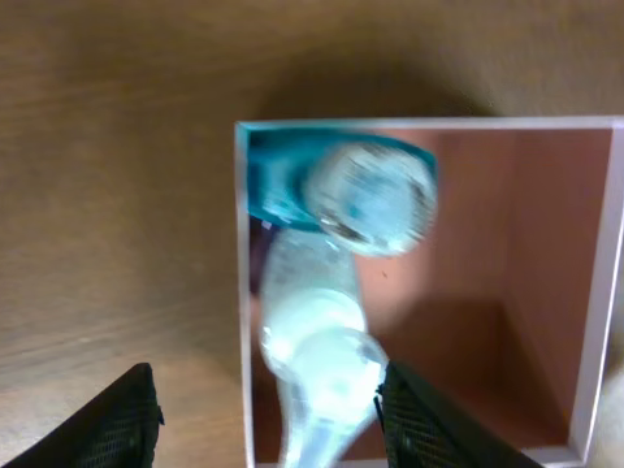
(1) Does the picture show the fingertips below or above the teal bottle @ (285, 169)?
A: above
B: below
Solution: B: below
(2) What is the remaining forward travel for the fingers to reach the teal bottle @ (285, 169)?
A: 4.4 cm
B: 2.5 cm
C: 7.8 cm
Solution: C: 7.8 cm
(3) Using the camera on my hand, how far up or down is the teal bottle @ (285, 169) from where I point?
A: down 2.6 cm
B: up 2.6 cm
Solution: B: up 2.6 cm
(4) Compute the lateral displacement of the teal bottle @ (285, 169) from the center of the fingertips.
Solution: right 0.5 cm
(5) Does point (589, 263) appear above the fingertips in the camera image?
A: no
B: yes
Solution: B: yes
